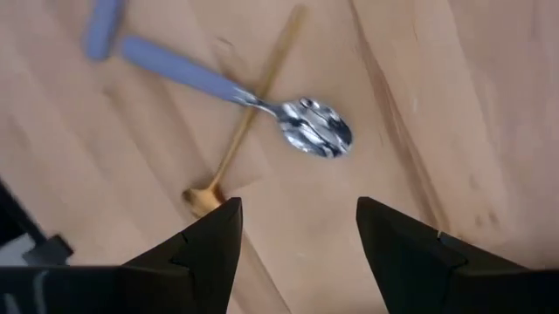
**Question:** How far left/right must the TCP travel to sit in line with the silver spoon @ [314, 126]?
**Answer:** right by 1.5 centimeters

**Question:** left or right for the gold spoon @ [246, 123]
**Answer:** left

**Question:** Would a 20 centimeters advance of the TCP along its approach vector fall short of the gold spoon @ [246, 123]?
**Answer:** no

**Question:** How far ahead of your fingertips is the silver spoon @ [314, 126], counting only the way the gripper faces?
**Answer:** 9.1 centimeters

